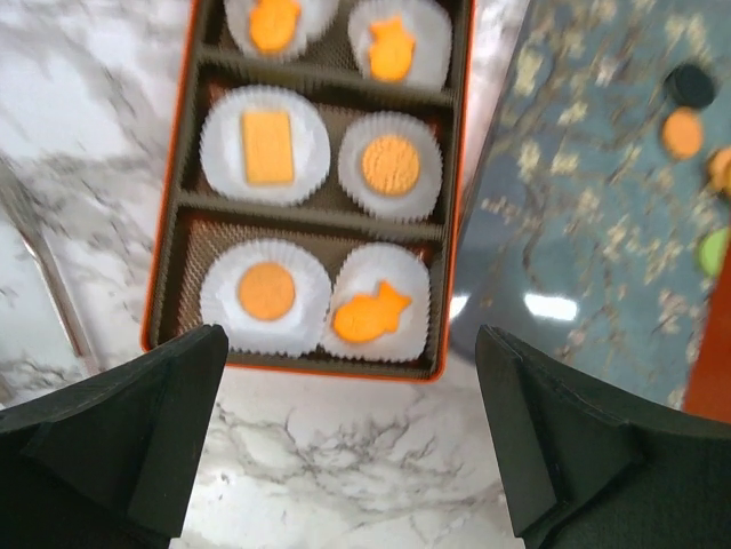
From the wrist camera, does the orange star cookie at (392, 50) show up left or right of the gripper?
Right
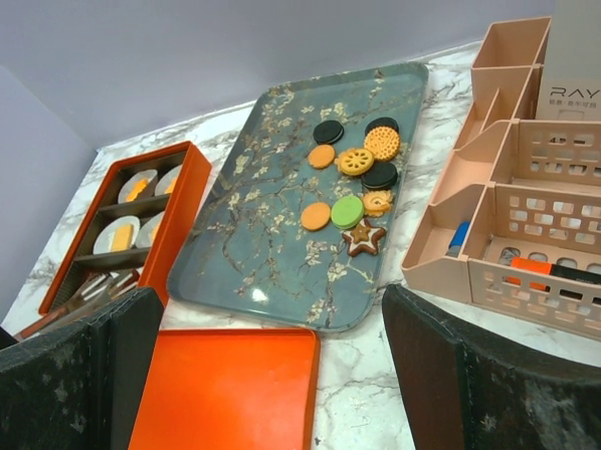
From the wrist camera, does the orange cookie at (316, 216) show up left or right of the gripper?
Right
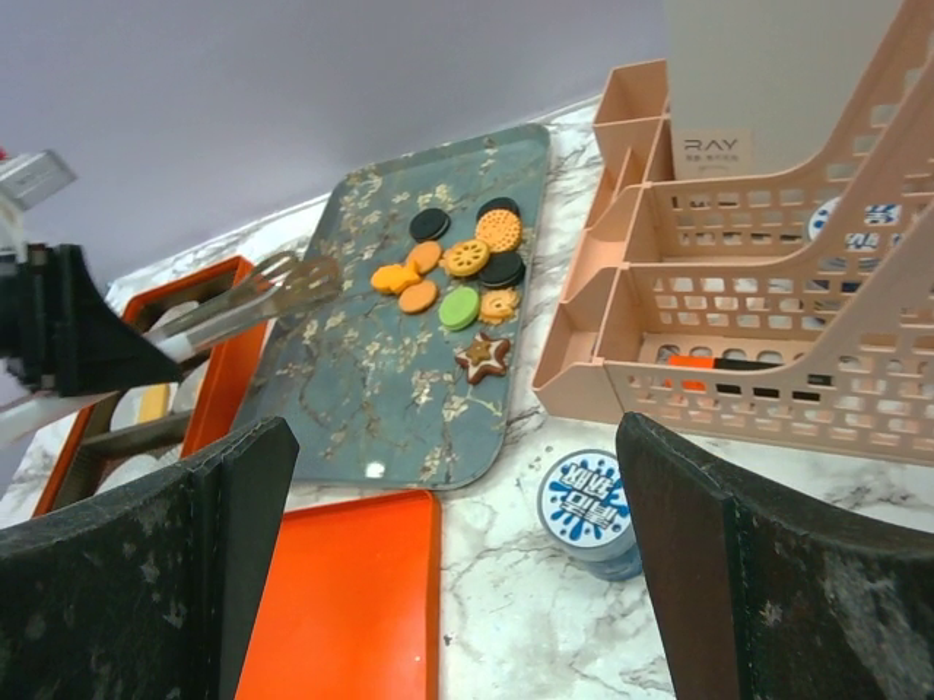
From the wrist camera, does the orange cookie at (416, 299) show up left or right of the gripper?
Left
